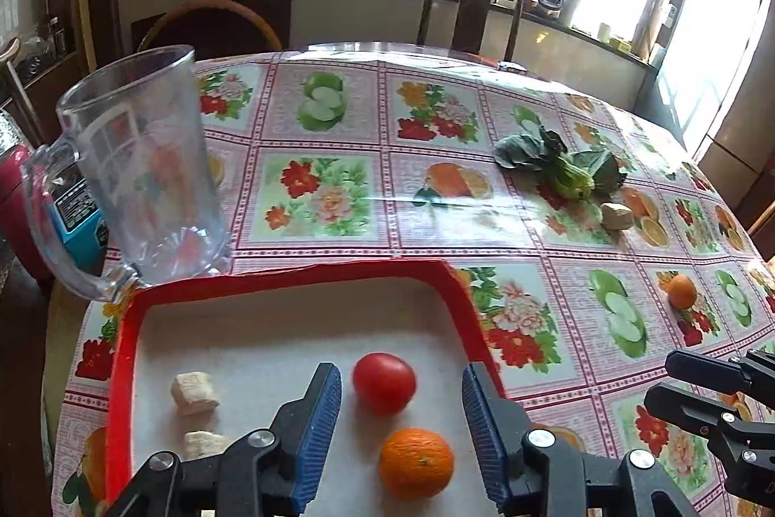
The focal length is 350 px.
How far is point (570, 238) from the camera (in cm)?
30.0
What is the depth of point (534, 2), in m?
1.110
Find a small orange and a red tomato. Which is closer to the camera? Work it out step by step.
Small orange: pixel (416, 464), depth ≈ 14.0 cm
Red tomato: pixel (384, 382), depth ≈ 16.7 cm
Depths: 14.0 < 16.7
Closer to the camera: small orange
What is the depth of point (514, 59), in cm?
127.1
